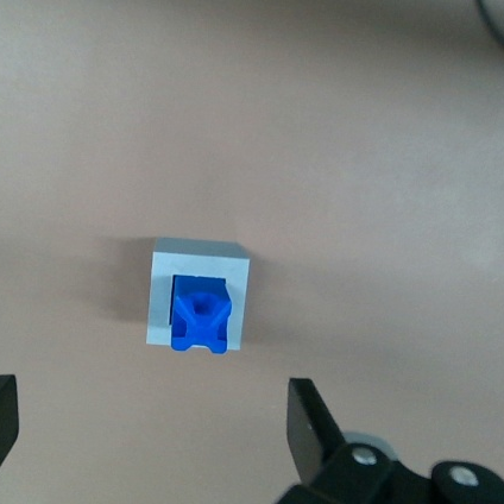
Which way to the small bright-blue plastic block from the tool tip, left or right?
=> Compared with the jaws, the small bright-blue plastic block is off to the right.
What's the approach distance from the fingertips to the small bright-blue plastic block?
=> The fingertips would come level with the small bright-blue plastic block after a forward move of 21.5 centimetres.
